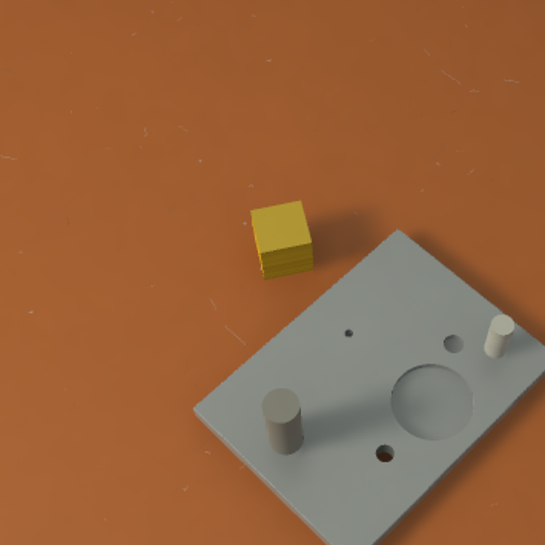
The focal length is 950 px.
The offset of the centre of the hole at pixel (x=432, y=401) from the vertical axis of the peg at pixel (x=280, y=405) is 8 cm.
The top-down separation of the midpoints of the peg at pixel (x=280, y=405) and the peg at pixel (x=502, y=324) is 12 cm.
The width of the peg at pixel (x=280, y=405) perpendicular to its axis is 2 cm.
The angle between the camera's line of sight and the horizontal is 59 degrees.
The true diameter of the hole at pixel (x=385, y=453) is 1 cm.
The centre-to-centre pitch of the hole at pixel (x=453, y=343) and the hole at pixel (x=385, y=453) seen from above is 7 cm.
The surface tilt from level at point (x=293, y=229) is 0 degrees.
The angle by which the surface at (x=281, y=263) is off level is 90 degrees.
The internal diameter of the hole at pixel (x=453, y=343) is 1 cm.
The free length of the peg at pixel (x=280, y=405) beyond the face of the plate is 4 cm.
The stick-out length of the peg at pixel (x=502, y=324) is 3 cm.
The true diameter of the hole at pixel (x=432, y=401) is 4 cm.
